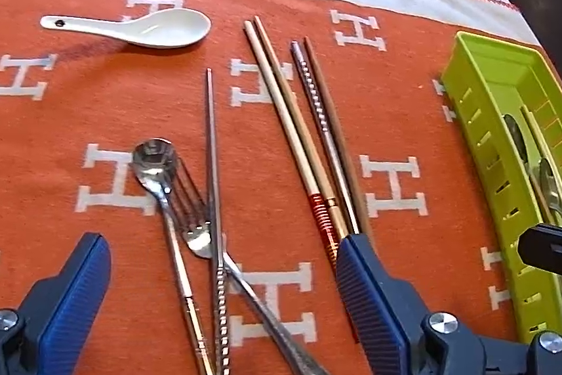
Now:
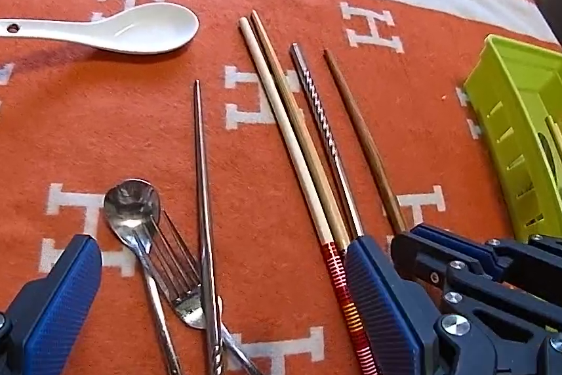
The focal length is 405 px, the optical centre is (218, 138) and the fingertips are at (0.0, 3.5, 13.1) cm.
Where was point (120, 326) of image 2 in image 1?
[140, 255]
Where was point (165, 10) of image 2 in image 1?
[183, 14]
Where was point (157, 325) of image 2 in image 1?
[171, 253]
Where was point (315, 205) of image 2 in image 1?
[304, 166]
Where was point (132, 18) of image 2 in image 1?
[156, 20]
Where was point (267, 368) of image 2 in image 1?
[262, 294]
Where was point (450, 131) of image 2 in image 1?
[425, 114]
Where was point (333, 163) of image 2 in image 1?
[322, 134]
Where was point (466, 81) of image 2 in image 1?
[442, 74]
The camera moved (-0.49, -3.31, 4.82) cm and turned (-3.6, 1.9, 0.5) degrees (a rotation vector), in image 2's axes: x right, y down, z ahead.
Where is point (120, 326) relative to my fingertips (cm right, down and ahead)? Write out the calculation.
In image 1: (140, 255)
Lens distortion: too large to triangulate
Depth ≈ 16.0 cm
Right of the camera ≈ -4.3 cm
Down from the camera ≈ 8.2 cm
Offset = (right, down, depth) - fingertips = (-4.3, 8.2, 16.0) - (0.0, 3.5, 13.1) = (-4.3, 4.7, 2.9) cm
Would the fingertips close on that exact spot? no
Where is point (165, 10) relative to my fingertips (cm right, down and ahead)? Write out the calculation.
In image 1: (183, 14)
Lens distortion: small
Without the rotation = (183, 14) rotated by (3.6, -1.9, -0.5) degrees = (167, -15)
Disparity in y = -15 - 10 = -25 px
Pixels from centre = -15 - 138 = -153 px
Depth = (focal length × move down - pixels from centre × move ahead) / disparity = (405 × (-3.31) - (-153) × 4.82) / (-25) = (-1340.55 - (-737.46)) / (-25) = -603.09 / (-25) = 24.1 cm
Right of the camera ≈ -3.3 cm
Down from the camera ≈ -8.0 cm
Offset = (right, down, depth) - fingertips = (-3.3, -8.0, 24.1) - (0.0, 3.5, 13.1) = (-3.3, -11.5, 11.0) cm
Would the fingertips close on that exact spot? no
